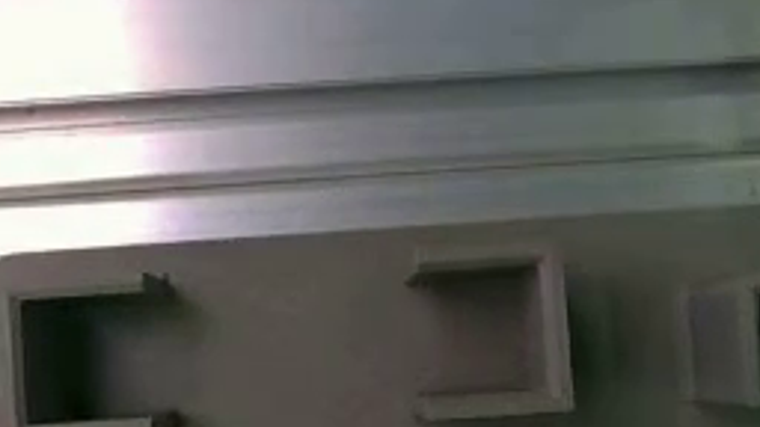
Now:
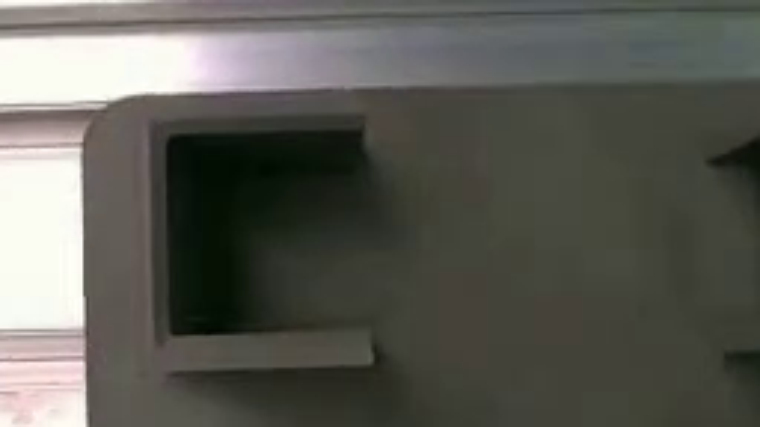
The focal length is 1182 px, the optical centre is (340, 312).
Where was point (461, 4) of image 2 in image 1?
[238, 178]
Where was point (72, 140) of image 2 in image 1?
out of view
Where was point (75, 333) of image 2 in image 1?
out of view
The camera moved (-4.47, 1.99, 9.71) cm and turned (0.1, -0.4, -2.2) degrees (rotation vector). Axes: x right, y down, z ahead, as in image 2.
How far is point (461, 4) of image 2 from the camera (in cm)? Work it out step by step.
Same point in image 1: (238, 178)
Lens distortion: small
Without the rotation = (238, 178) rotated by (-0.1, 0.4, 2.2) degrees = (252, 177)
Shift in x = 252 − 461 = -209 px
Pixels from centre = 252 − 340 = -88 px
Depth = (focal length × move right − pixels from centre × move ahead) ÷ shift = (1182 × (-4.47) − (-88) × 9.71) ÷ (-209) = (-5283.54 − (-854.48)) ÷ (-209) = -4429.06 ÷ (-209) = 21.2 cm
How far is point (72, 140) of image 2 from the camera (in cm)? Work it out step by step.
Same point in image 1: out of view, so can't triangulate
Depth by eye ≈ 21.0 cm
